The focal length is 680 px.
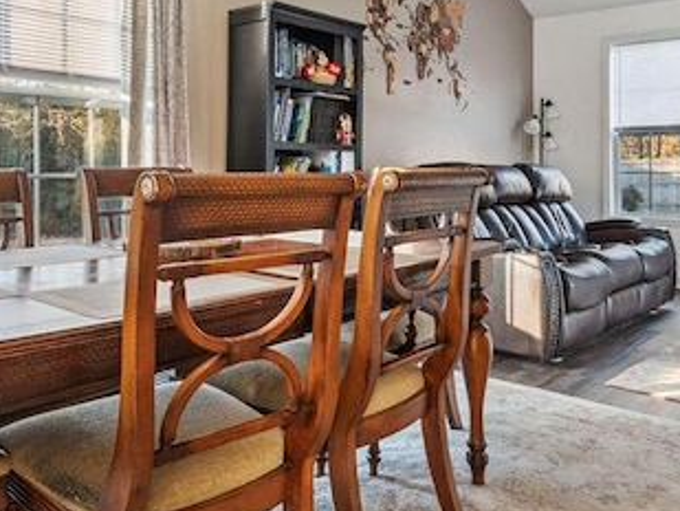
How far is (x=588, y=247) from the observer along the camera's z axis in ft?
15.4

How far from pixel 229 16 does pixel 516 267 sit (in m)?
2.08

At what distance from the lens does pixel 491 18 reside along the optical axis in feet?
19.4

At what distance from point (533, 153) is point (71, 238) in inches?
189

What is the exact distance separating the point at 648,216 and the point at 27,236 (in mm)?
5437

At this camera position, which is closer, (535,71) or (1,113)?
(1,113)

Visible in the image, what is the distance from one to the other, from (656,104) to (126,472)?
237 inches

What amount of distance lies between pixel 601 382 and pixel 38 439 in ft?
9.25

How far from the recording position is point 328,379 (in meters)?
1.38

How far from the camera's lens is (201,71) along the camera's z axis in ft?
11.6

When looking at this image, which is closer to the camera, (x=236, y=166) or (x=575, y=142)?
(x=236, y=166)

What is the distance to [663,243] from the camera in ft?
16.2

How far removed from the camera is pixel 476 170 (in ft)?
5.70

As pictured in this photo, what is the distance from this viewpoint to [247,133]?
3625mm

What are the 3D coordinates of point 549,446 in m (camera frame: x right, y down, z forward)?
(0.77, 0.69, 2.66)

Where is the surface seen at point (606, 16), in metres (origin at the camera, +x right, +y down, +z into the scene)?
(2.44, -2.20, 6.16)

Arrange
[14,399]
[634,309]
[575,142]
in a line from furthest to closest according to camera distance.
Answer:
1. [575,142]
2. [634,309]
3. [14,399]

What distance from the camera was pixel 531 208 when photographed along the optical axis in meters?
5.05

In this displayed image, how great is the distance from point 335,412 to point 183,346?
39 cm

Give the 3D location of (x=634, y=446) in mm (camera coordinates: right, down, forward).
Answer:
(1089, 690, 2680)

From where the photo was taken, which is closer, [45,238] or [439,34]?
[45,238]

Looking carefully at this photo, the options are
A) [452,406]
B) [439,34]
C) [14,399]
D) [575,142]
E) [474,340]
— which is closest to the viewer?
[14,399]

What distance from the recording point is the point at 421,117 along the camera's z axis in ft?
17.0
